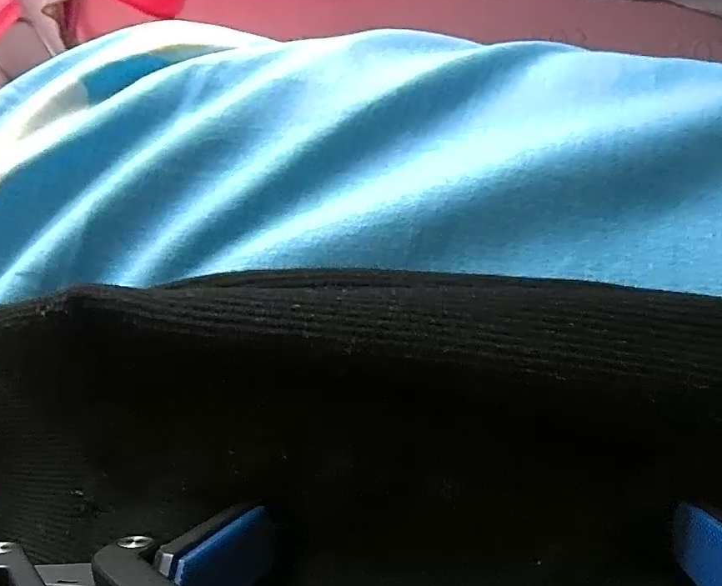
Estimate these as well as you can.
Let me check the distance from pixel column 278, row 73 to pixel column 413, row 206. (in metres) 0.105 metres
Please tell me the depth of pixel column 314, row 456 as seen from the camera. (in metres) 0.143 metres
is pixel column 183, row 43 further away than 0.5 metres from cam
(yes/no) no
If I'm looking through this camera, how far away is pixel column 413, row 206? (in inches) 7.4 inches
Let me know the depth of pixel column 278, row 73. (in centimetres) 25.2 centimetres
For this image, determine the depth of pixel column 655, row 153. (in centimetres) 18.0 centimetres
